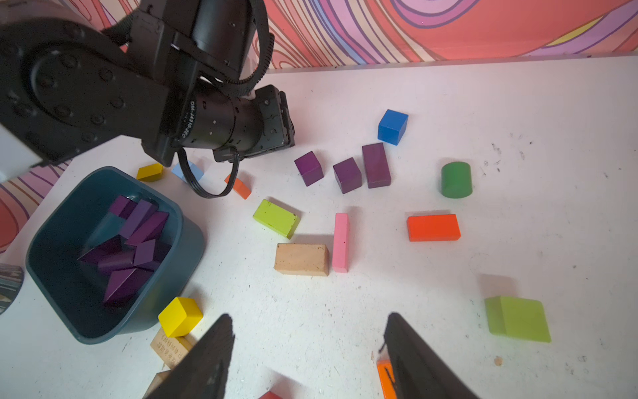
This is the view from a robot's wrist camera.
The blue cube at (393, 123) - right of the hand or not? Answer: Yes
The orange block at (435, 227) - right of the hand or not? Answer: Yes
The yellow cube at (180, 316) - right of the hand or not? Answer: No
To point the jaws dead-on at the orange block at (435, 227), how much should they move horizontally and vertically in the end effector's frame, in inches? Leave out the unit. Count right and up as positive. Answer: 5.7, -2.1
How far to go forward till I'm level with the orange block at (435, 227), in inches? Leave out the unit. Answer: 6.0
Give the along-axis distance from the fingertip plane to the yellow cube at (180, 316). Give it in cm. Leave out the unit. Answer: 11.4
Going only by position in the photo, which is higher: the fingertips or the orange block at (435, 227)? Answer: The orange block at (435, 227)
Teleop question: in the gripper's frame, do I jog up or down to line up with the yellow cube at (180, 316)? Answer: down
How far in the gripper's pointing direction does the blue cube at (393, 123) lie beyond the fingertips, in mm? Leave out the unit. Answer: 260
